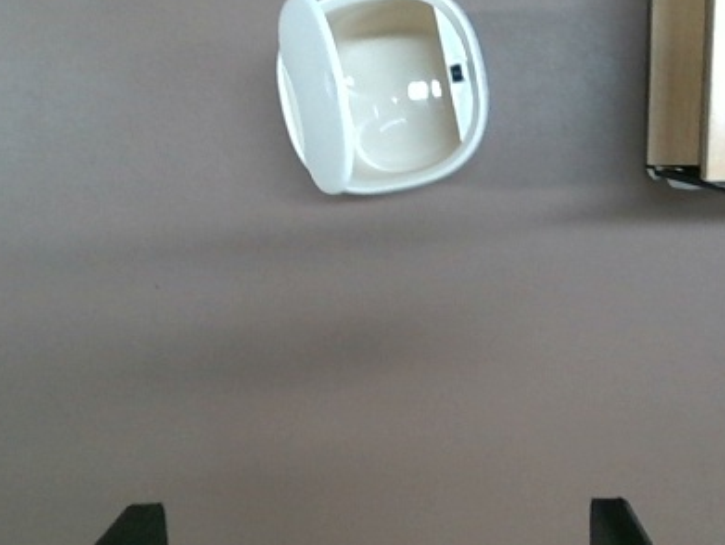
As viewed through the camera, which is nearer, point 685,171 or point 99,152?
point 685,171

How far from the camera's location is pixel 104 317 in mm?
664

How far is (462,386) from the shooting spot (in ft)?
2.052

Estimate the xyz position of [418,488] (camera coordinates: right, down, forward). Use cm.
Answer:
(5.2, 19.5, 65.1)

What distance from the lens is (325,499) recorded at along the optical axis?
26.26 inches

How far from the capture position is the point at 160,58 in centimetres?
60.8

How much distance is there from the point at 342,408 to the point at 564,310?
0.705 feet

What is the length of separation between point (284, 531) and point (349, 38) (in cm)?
45.2

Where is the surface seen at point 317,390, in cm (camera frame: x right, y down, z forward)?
(-3.8, 10.4, 64.6)

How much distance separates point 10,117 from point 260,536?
17.16 inches

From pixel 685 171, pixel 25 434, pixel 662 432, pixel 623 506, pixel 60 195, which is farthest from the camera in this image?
pixel 25 434

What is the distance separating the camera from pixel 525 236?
0.591 metres

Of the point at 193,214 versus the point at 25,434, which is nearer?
the point at 193,214

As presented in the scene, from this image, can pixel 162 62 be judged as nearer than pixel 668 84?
No

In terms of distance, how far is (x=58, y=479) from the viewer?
2.309ft

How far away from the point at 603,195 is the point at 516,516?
29.9 cm

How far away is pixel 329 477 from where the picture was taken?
66.2 centimetres

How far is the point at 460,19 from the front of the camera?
43.5cm

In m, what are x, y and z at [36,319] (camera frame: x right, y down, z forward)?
(-0.292, 0.042, 0.674)

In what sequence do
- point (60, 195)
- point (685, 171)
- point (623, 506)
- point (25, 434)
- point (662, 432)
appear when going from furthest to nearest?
point (25, 434) → point (60, 195) → point (662, 432) → point (685, 171) → point (623, 506)

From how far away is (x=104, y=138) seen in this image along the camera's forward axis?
62.9 centimetres

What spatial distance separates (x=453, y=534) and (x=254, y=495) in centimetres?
18.6

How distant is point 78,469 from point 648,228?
561 mm
